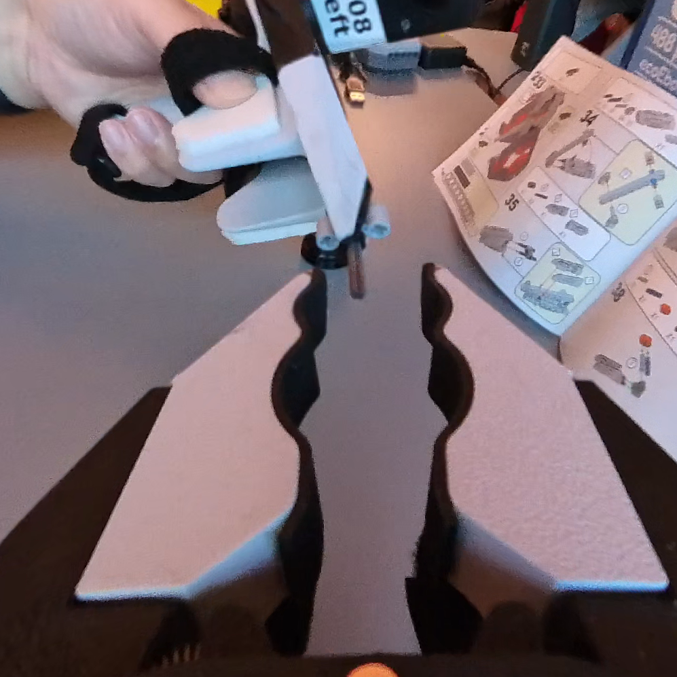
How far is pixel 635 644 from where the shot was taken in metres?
0.057

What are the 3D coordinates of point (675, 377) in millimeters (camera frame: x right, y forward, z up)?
(142, 219, -16)

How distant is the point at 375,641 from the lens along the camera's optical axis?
18.1 cm

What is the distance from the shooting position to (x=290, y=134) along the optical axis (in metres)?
0.178

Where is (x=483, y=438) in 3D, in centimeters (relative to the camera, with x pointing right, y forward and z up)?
(2.3, 8.2, -1.5)

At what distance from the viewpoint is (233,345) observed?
10.6cm

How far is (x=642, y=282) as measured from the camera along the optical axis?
0.804 feet

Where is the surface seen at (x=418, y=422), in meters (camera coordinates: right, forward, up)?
(0.037, 0.244, -0.037)

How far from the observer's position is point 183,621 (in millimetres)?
66

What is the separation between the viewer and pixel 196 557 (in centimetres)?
6.9

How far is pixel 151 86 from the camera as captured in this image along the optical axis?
24.1cm

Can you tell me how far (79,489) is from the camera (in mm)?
79

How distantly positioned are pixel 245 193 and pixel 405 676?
0.640 feet
